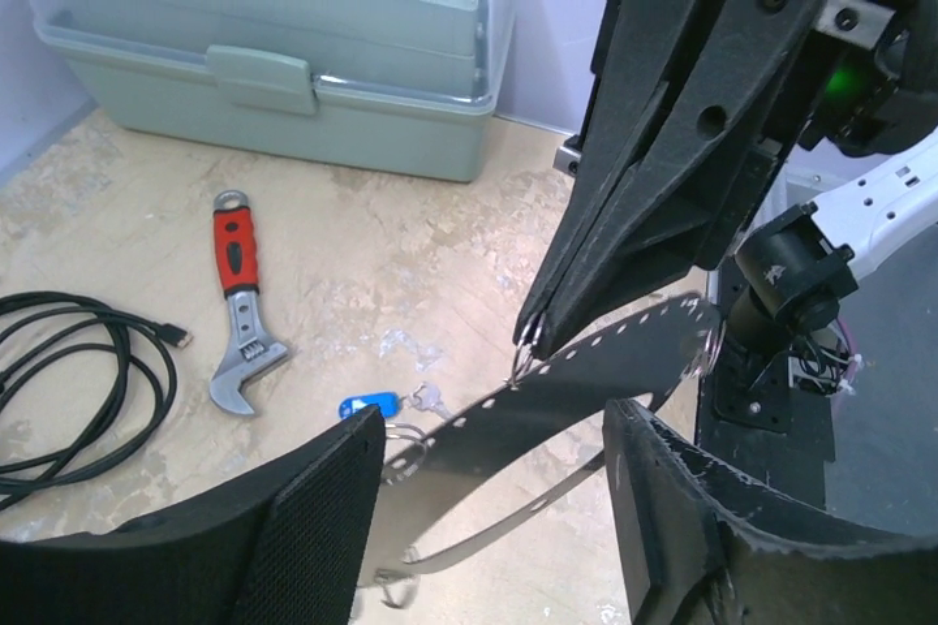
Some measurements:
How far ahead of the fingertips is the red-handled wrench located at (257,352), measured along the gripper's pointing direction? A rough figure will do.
~210mm

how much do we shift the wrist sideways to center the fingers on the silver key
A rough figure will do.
left by 83mm

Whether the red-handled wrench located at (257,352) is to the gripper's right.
no

